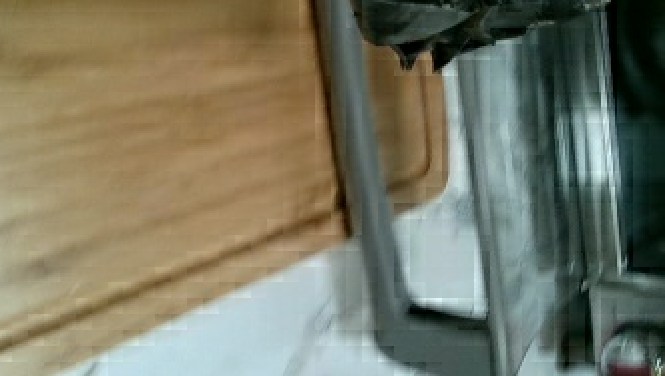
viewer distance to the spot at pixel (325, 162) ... 278 mm
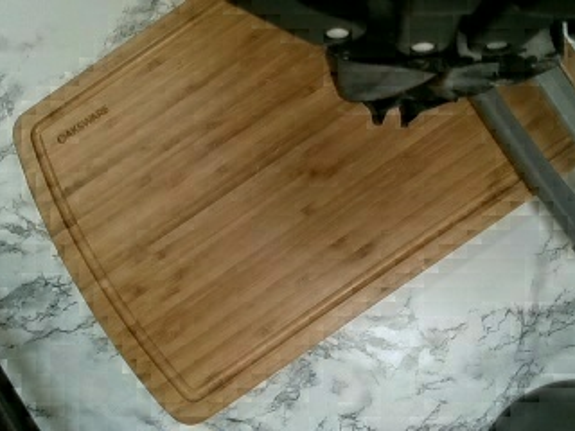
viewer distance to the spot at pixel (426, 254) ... 413 mm
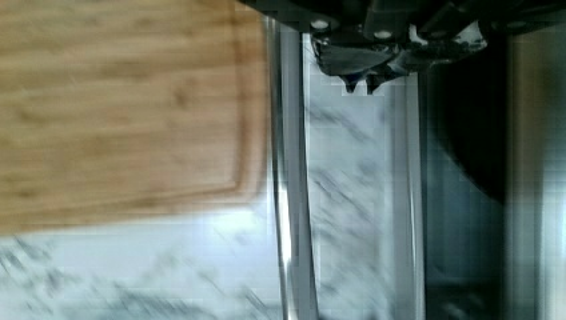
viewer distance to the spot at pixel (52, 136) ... 370 mm
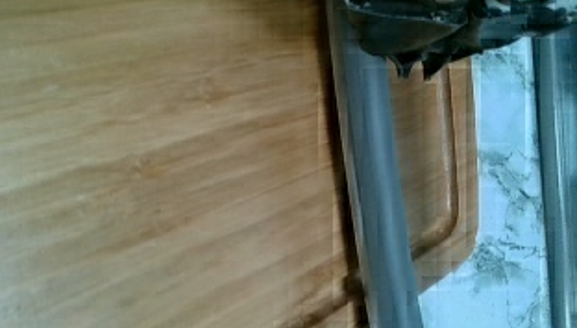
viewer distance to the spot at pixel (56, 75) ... 132 mm
